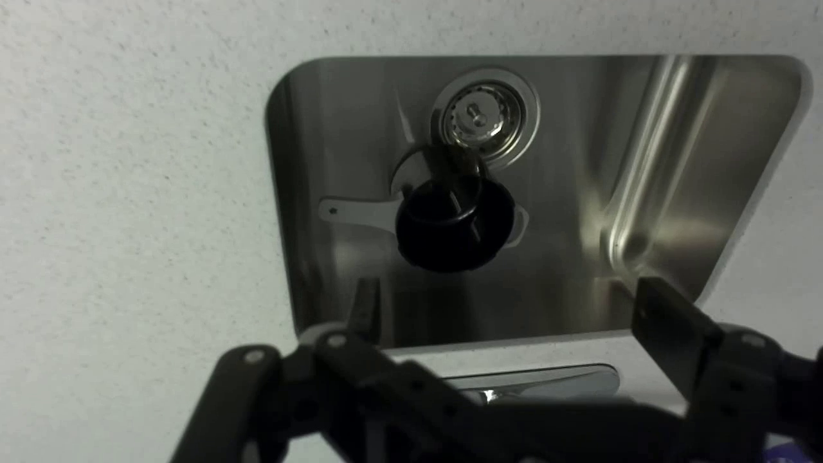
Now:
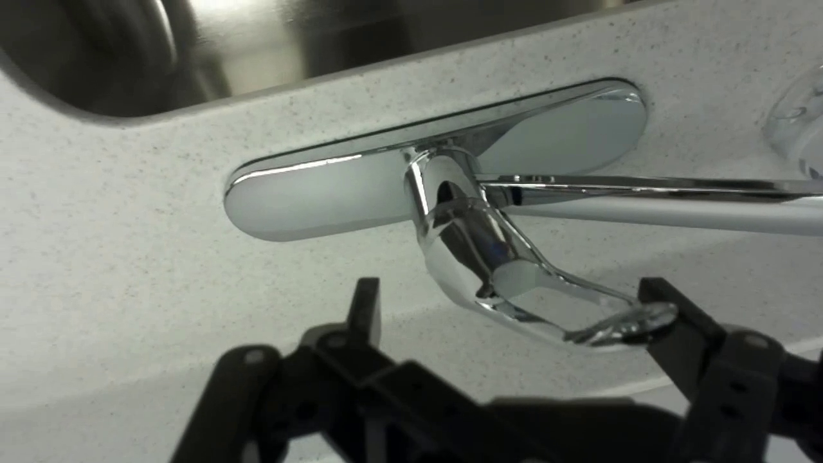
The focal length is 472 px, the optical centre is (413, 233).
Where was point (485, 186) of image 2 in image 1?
hidden
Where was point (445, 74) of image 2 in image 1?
[516, 355]
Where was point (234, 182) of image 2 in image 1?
hidden
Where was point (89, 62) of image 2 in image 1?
[306, 304]
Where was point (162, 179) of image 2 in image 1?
hidden
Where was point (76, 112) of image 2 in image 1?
hidden
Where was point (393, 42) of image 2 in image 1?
[473, 302]
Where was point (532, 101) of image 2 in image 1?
[558, 371]
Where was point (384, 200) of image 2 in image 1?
hidden
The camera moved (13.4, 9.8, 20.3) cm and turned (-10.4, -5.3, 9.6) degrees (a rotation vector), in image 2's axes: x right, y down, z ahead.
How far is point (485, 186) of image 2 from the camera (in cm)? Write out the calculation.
In image 1: hidden, so can't triangulate
Depth ≈ 24.3 cm
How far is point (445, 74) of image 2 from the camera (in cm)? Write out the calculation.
In image 1: (516, 355)
Lens distortion: small
Corrected for the turn = (516, 355) rotated by (10.4, 5.3, -9.6) degrees = (571, 247)
Shift in y = 247 - 74 = 173 px
Pixels from centre = 247 - 233 = 14 px
Depth = (focal length * move down - pixels from centre * move ahead) / shift = (472 * 9.8 - 14 * 20.3) / 173 = (4625.6 - 284.2) / 173 = 4341.4 / 173 = 25.1 cm
